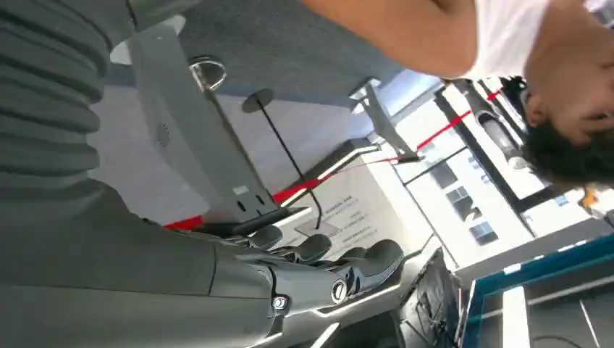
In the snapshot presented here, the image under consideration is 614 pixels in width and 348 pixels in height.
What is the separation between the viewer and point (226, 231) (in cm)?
110.3

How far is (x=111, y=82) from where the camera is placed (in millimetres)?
1622
